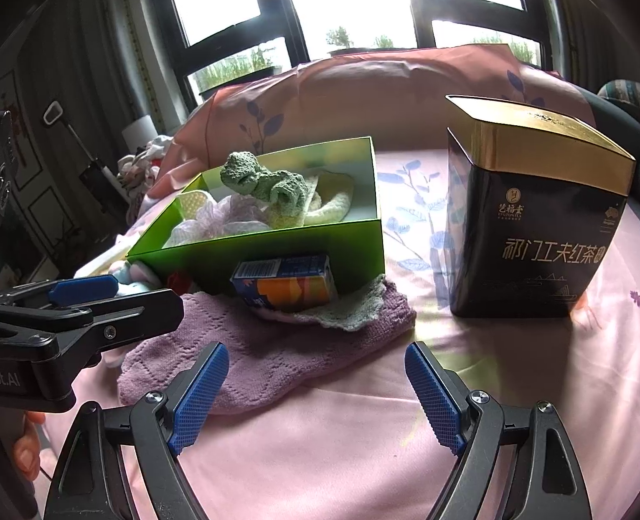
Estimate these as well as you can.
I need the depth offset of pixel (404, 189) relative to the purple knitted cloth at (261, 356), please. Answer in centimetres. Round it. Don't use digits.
fifteen centimetres
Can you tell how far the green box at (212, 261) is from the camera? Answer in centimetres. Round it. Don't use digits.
twenty-one centimetres
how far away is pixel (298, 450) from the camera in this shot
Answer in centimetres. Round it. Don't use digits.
thirteen centimetres
